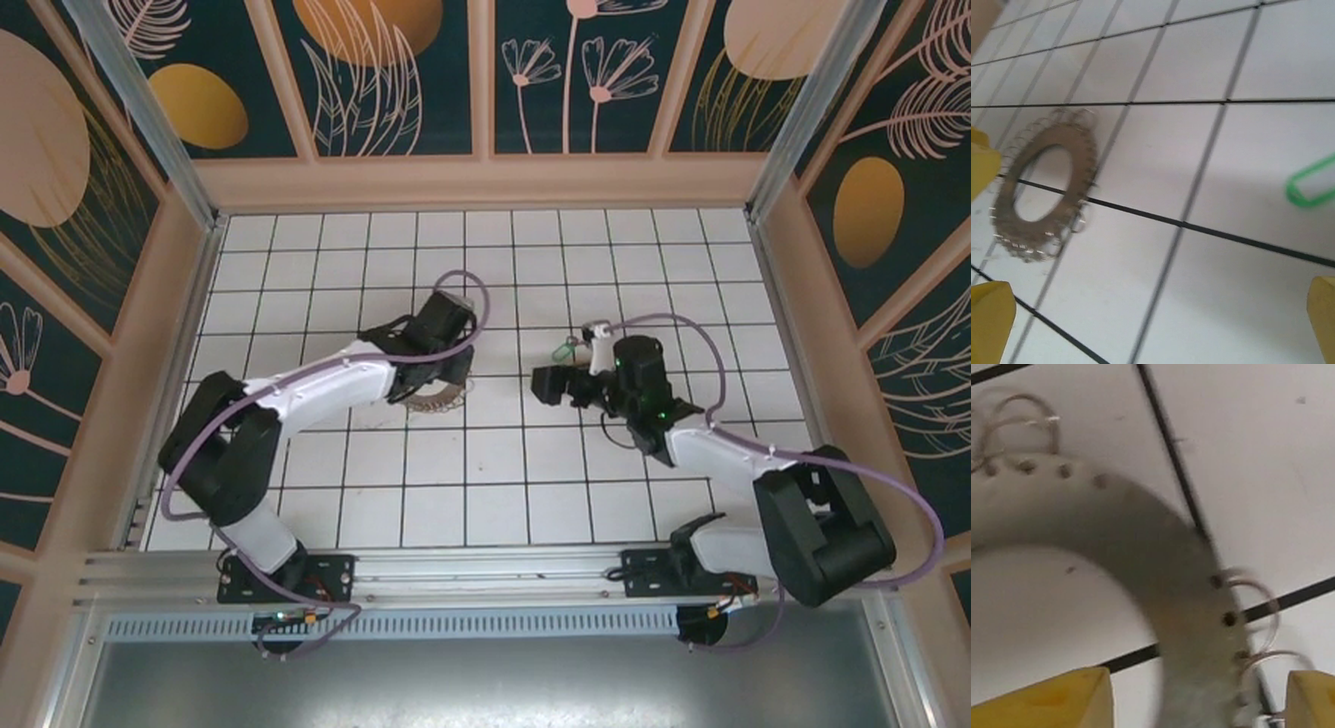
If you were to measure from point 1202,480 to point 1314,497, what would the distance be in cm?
3.5

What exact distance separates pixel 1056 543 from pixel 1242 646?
0.06 metres

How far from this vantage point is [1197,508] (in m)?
0.18

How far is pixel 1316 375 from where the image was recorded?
7.10 inches

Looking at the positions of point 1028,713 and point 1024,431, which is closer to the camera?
point 1028,713

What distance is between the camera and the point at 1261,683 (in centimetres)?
17.7

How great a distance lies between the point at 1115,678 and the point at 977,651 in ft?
0.14

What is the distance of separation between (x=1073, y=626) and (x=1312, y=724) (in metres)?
0.11

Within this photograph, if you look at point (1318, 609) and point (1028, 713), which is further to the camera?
point (1318, 609)

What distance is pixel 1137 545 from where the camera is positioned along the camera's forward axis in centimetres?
17.7

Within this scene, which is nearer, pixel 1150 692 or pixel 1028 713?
pixel 1028 713

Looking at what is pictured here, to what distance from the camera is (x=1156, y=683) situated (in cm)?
17.9

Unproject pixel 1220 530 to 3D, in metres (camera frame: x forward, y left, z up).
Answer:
(0.180, -0.021, 0.005)

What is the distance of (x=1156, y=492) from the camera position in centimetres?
18.2

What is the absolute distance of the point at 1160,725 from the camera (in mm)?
178

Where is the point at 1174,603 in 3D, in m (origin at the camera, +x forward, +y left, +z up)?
(0.176, -0.007, -0.017)

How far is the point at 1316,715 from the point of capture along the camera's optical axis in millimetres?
76

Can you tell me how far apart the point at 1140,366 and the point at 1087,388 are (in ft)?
0.06

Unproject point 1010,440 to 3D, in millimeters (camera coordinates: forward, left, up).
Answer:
(185, 45, 34)

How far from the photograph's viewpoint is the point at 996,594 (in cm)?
18.3

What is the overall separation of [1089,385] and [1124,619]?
7.4 cm
